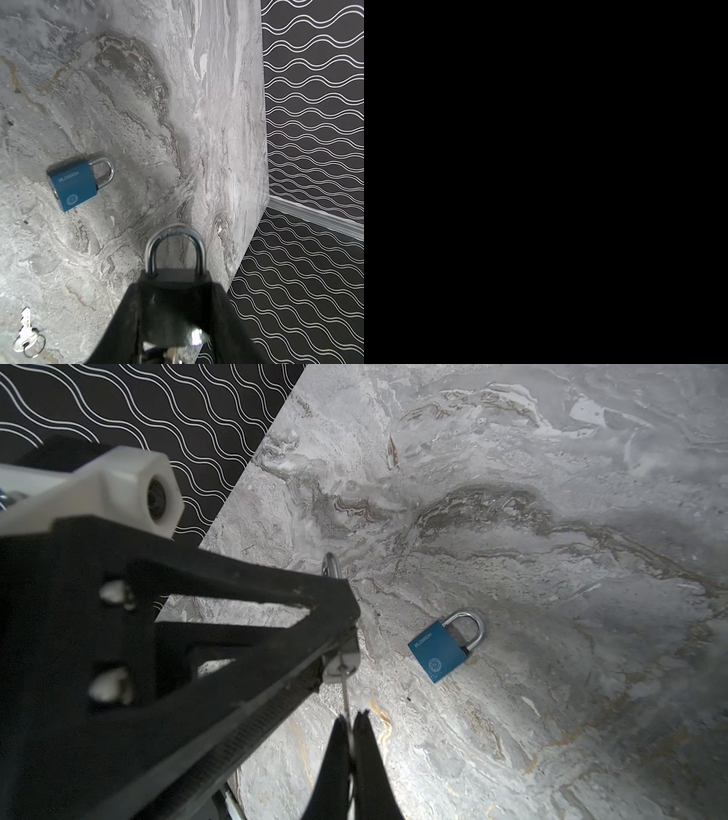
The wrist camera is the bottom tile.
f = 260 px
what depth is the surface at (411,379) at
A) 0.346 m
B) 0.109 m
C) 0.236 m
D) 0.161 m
A)
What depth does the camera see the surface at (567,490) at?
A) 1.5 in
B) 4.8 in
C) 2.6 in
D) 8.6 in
D)
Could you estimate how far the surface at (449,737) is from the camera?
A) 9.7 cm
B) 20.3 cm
B)
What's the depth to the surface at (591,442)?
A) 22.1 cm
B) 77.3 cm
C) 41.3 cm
A)
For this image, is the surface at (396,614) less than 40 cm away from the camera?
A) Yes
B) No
A)
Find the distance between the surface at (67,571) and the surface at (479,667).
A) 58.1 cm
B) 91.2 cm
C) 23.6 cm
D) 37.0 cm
C)
